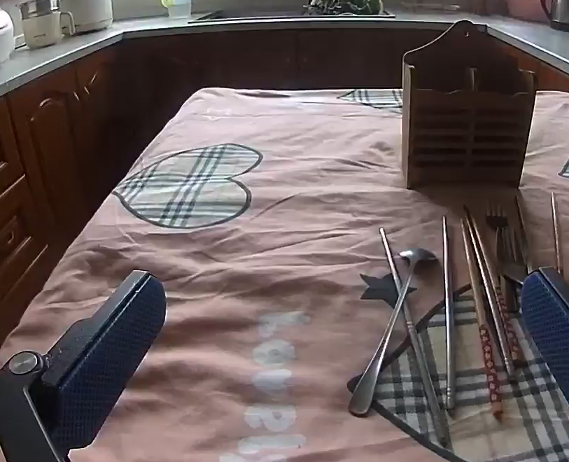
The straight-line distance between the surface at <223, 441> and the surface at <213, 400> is 33 mm.
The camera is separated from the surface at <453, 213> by 419 mm.
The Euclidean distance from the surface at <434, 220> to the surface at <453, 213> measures 27 mm.
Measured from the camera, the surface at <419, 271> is 351 mm away.
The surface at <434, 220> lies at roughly 412 mm from the camera.
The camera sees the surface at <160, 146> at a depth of 601 mm.
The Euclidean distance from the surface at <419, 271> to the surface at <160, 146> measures 414 mm.
